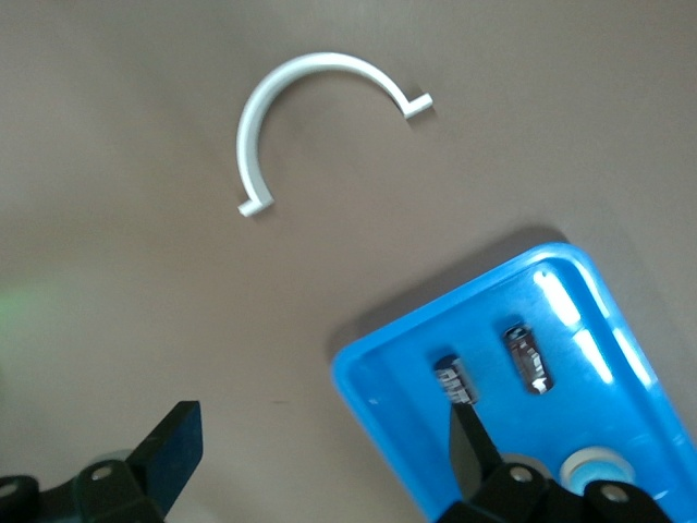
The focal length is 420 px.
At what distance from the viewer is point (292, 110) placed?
391mm

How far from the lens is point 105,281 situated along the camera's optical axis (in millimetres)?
478

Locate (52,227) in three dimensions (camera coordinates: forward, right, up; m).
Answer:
(0.470, -0.336, 0.044)

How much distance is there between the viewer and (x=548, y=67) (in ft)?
1.144

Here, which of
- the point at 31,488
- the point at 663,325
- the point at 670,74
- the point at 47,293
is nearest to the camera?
the point at 31,488

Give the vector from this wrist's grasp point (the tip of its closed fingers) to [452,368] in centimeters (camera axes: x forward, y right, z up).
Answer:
(24.1, 10.7, -3.6)

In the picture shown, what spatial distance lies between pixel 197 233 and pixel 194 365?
157 millimetres

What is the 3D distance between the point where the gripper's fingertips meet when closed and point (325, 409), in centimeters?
32.6

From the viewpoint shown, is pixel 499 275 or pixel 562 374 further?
pixel 562 374

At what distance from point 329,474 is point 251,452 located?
3.87 inches

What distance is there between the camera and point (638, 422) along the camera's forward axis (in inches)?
16.37

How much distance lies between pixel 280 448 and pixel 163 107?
1.296ft

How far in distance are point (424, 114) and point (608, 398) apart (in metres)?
0.329

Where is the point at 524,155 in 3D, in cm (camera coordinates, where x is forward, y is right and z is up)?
(37.0, 15.2, 9.8)

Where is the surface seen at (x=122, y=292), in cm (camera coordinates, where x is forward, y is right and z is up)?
(47.7, -26.1, -3.0)

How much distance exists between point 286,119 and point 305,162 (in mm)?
43

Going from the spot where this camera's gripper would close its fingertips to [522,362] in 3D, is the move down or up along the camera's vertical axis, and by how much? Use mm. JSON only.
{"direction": "down", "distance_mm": 28}

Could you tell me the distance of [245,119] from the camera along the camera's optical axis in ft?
1.231

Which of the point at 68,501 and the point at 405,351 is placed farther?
the point at 405,351

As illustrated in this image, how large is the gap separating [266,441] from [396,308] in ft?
0.765

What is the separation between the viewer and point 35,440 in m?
0.563

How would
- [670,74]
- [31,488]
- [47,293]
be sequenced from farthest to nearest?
[47,293] → [670,74] → [31,488]

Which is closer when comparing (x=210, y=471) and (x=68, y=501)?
(x=68, y=501)

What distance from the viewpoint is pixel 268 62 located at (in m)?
0.384

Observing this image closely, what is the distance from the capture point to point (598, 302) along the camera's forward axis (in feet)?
1.185

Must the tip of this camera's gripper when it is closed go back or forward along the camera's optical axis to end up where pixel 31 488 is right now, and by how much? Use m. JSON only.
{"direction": "back", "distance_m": 0.066}

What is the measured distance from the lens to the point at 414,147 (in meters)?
0.383
